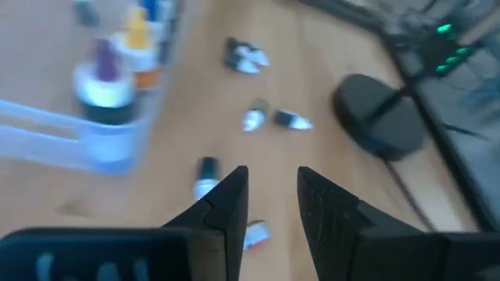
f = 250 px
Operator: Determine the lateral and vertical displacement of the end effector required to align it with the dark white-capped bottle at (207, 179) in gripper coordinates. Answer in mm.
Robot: 47 millimeters to the left, 55 millimeters down.
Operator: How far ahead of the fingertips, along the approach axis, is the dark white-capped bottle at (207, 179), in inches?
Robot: 4.0 inches.
